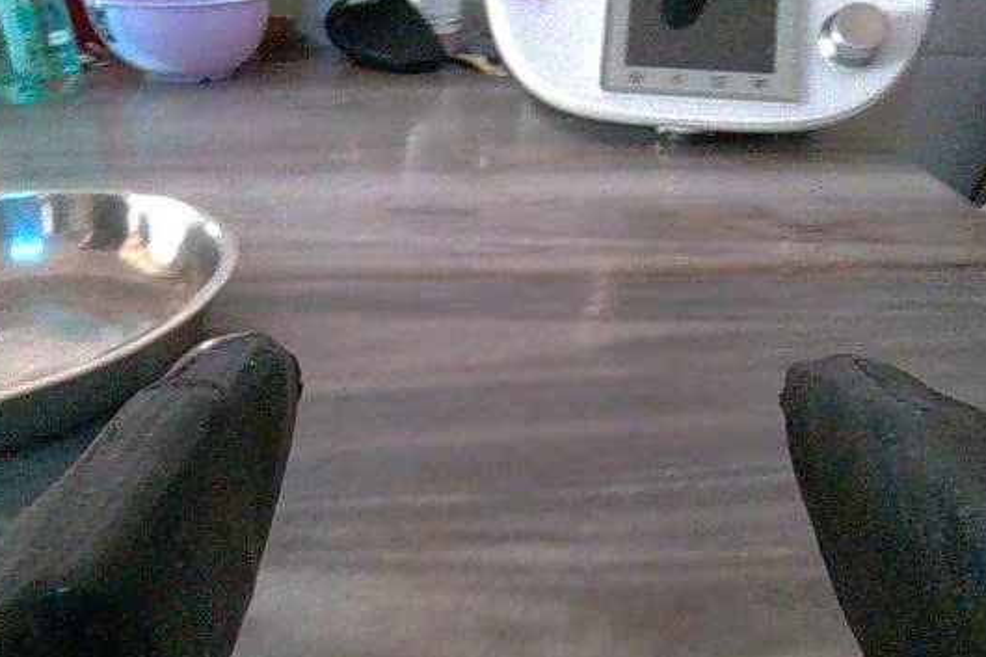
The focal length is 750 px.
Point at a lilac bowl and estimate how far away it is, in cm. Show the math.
Pixel: (168, 45)
Opposite edges: (97, 31), (265, 31)
Size in pixels = 265 − 97 = 168 px
Actual size ≈ 12.4 cm
Distance = focal length × actual size / size in pixels = 750 × 12.4 / 168 = 55.4 cm
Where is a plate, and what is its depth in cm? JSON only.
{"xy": [39, 304], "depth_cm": 26.3}
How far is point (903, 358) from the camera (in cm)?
25.5
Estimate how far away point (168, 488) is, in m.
0.07
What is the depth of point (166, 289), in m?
0.26
